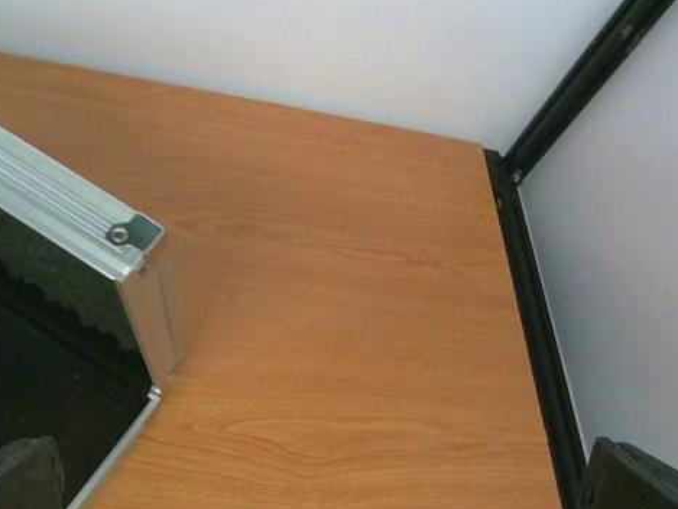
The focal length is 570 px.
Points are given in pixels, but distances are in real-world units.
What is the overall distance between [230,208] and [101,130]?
0.16 meters

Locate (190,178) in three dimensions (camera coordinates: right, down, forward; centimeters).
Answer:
(-15.1, -7.7, 56.9)

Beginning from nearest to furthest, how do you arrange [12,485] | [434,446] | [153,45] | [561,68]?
[12,485] < [434,446] < [153,45] < [561,68]

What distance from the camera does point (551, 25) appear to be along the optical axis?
60.5 centimetres

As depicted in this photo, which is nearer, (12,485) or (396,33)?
(12,485)

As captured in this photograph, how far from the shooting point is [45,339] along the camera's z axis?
410 millimetres

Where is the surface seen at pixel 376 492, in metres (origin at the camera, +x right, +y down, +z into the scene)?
(0.030, 0.189, 0.446)

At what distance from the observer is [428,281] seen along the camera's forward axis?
582mm

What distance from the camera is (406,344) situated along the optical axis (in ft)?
1.74

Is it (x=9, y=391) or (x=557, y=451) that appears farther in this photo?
(x=557, y=451)

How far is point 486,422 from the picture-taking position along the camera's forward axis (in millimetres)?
509

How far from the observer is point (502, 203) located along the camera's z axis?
701mm

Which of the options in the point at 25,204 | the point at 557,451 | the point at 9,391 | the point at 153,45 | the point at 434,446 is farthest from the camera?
the point at 153,45

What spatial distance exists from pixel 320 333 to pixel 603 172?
0.36 metres

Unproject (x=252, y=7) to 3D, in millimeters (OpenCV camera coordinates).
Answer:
(-88, -249, 574)

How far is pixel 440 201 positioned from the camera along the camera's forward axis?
653 millimetres

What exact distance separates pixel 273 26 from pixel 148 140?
0.579 ft

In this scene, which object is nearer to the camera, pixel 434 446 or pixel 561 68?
pixel 434 446

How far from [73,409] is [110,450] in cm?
4.3

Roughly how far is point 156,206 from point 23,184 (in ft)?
1.00

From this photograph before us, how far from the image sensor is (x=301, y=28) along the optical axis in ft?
1.95

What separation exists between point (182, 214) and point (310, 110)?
22.2cm

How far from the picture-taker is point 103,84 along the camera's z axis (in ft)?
1.99
